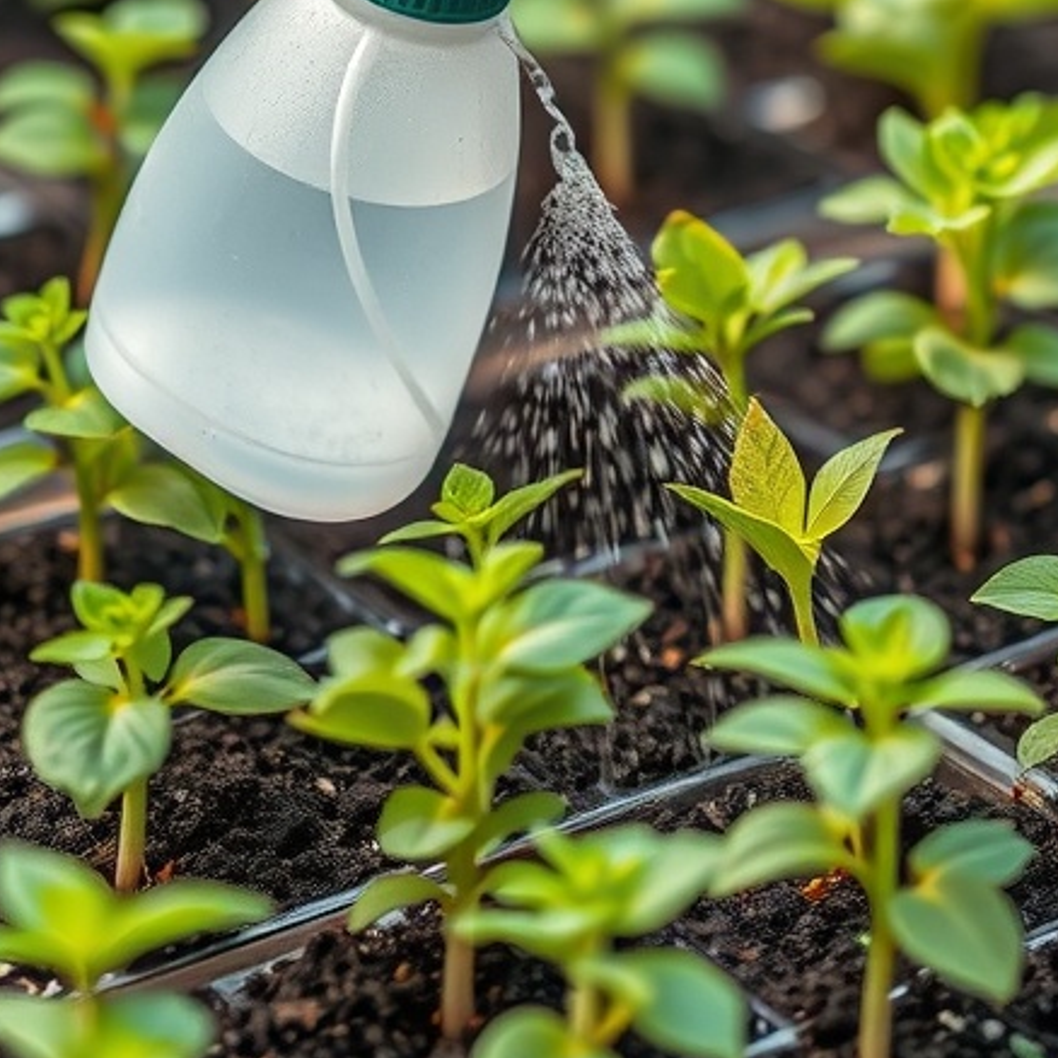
- viewer distance to the plant stem at (878, 960): 35.8 inches.
- point-to-point distance the plant stem at (878, 960)–the white plastic spray bottle at (324, 102): 8.3 inches.
- further back: the spot at (655, 489) or the young plant sprout at (467, 699): The spot at (655, 489).
- camera depth of the white plastic spray bottle at (324, 102): 38.2 inches.
- viewer distance to the spot at (262, 469): 38.6 inches.
- the spot at (329, 394) camera range: 38.5 inches.
